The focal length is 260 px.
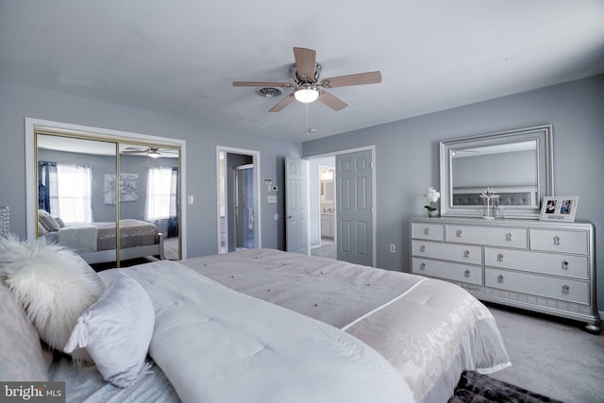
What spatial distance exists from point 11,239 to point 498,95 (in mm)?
4416

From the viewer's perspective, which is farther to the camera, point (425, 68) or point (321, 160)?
point (321, 160)

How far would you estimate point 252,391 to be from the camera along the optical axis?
0.69 m

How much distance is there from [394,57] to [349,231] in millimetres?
3076

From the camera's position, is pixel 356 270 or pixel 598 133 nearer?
pixel 356 270

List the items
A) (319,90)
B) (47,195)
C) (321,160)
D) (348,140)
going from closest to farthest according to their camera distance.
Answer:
1. (319,90)
2. (47,195)
3. (348,140)
4. (321,160)

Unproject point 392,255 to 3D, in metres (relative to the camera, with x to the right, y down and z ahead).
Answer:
(1.44, 0.86, 4.19)

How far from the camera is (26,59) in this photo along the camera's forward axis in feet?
7.40

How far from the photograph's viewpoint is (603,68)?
251 cm

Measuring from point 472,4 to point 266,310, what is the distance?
7.30 feet

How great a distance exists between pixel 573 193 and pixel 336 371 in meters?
3.50

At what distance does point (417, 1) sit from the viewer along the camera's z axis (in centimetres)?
166

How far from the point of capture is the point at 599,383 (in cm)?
177

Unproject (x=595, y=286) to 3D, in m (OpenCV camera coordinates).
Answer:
(2.73, 0.79, 2.44)

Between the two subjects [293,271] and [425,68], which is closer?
[293,271]

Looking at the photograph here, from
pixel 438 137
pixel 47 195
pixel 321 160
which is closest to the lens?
pixel 47 195

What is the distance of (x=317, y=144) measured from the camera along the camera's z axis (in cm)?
529

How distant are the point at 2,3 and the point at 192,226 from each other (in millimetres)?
2872

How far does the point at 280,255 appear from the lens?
2.45 metres

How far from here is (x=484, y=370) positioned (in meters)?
1.53

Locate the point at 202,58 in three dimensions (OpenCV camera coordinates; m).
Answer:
(-0.87, -1.25, 2.28)

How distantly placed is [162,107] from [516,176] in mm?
4494

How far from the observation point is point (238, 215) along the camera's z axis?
5941mm
